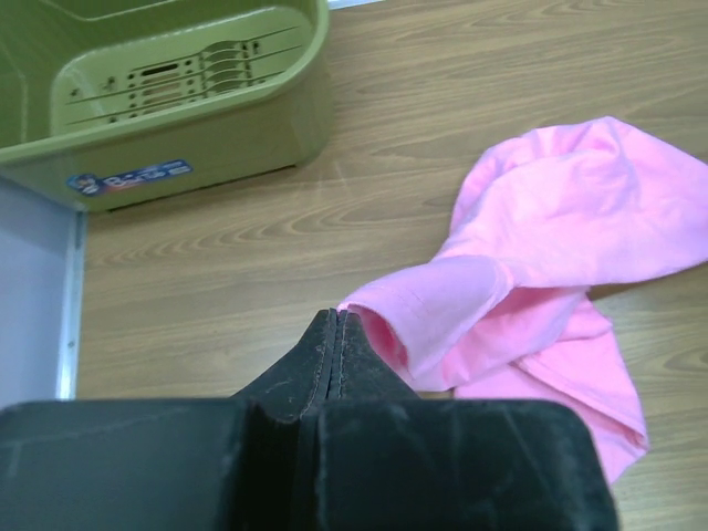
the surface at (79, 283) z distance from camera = 20.0 inches
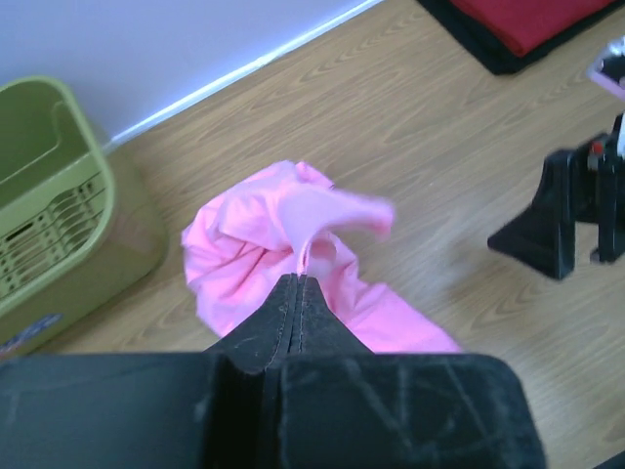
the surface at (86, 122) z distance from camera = 17.4 inches
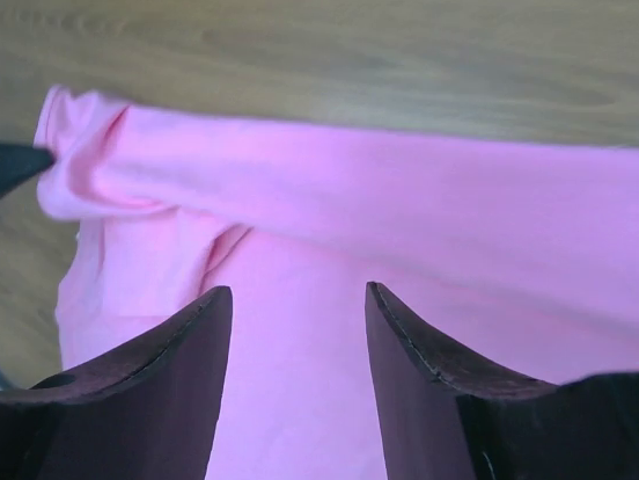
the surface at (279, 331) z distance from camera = 11.8 inches
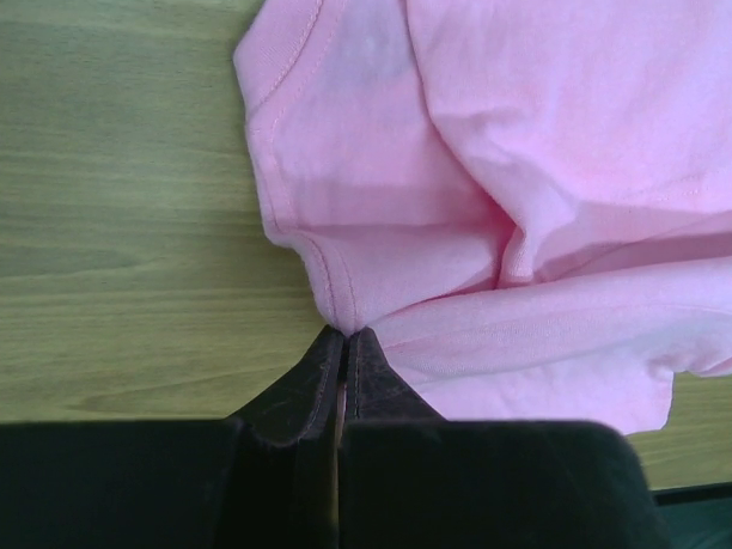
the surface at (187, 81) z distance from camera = 6.3 inches
